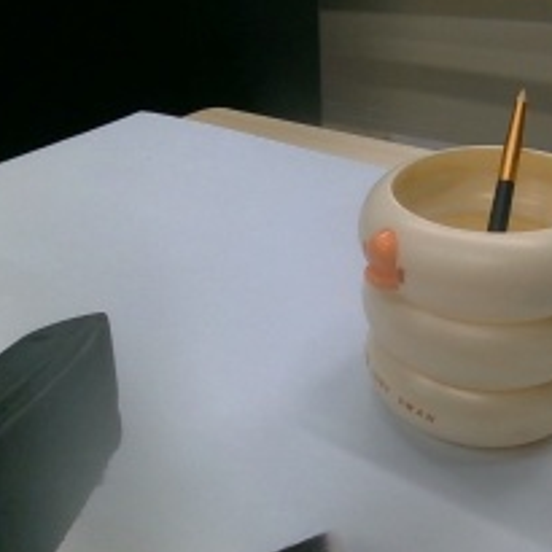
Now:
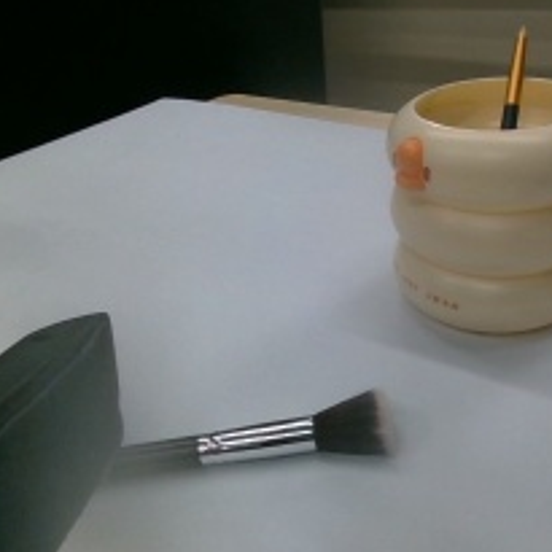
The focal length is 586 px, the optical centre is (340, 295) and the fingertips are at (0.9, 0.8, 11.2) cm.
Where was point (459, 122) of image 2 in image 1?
[442, 203]
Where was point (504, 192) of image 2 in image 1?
[490, 302]
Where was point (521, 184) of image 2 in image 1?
[510, 294]
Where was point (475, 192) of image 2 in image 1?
[456, 300]
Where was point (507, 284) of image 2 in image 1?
[491, 397]
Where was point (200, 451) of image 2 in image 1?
out of view
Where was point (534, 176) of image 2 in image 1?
[526, 286]
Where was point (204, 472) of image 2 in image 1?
out of view
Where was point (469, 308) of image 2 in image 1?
[447, 421]
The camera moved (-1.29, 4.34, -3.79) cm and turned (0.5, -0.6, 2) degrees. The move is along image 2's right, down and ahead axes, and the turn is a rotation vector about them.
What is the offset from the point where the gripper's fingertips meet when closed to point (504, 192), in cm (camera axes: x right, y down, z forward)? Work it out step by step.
Same point in image 1: (490, 302)
Lens distortion: small
With the camera's turn undone = (490, 302) rotated by (-0.5, 0.6, -2) degrees = (497, 302)
Disparity in y = 302 - 192 = 110 px
Pixels from centre = 302 - 295 = 7 px
Depth = (focal length · move down - pixels from centre · move ahead) / disparity = (586 · 4.34 - 7 · (-3.79)) / 110 = (2543.24 - (-26.53)) / 110 = 2569.77 / 110 = 23.4 cm
Right of the camera = (x - centre x) · depth / focal length = (504 - 340) · 23.4 / 586 = 6.5 cm
Down from the camera = (y - centre y) · depth / focal length = (192 - 295) · 23.4 / 586 = -4.1 cm
Offset = (right, down, depth) - fingertips = (6.5, -4.1, 23.4) - (0.9, 0.8, 11.2) = (5.6, -4.9, 12.2) cm
Between the fingers? no
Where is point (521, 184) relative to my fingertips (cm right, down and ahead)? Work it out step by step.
Same point in image 1: (510, 294)
Lens distortion: small
With the camera's turn undone = (510, 294) rotated by (-0.5, 0.6, -2) degrees = (517, 293)
Disparity in y = 293 - 184 = 109 px
Pixels from centre = 293 - 295 = -2 px
Depth = (focal length · move down - pixels from centre · move ahead) / disparity = (586 · 4.34 - (-2) · (-3.79)) / 109 = (2543.24 - 7.58) / 109 = 2535.66 / 109 = 23.3 cm
Right of the camera = (x - centre x) · depth / focal length = (521 - 340) · 23.3 / 586 = 7.2 cm
Down from the camera = (y - centre y) · depth / focal length = (184 - 295) · 23.3 / 586 = -4.4 cm
Offset = (right, down, depth) - fingertips = (7.2, -4.4, 23.3) - (0.9, 0.8, 11.2) = (6.3, -5.2, 12.1) cm
Between the fingers? no
